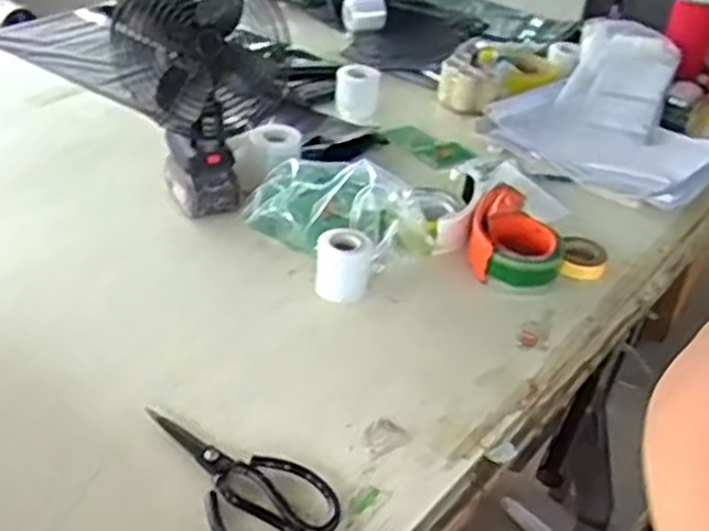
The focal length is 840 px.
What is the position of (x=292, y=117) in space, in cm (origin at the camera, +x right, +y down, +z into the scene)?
(-8.9, -21.4, 120.7)

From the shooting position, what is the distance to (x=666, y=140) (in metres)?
1.149

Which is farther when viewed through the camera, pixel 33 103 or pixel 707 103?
pixel 33 103

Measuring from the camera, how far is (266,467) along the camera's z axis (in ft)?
2.407

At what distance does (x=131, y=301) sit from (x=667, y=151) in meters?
0.731

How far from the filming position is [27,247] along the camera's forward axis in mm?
1003

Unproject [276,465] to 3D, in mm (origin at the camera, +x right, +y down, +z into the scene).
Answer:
(-69, 176, 735)

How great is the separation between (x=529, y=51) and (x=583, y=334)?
0.588m

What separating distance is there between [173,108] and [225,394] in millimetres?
349

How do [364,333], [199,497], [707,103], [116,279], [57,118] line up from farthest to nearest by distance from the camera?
[57,118], [707,103], [116,279], [364,333], [199,497]

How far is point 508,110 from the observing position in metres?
1.218

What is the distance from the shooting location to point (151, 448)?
75.0 centimetres

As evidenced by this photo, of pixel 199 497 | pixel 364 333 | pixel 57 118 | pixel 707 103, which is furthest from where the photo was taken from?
pixel 57 118

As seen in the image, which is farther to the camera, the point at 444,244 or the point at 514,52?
the point at 514,52

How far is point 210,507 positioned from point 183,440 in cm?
7.6

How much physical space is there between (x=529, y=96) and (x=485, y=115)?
0.223 feet

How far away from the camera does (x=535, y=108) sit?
3.954 feet

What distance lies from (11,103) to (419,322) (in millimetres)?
768

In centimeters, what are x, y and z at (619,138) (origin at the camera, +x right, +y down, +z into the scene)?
(36.8, -17.7, 116.8)

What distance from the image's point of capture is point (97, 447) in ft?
2.489

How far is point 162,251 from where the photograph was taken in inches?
39.51

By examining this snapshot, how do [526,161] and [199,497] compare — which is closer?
[199,497]

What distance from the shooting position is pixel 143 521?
2.284ft
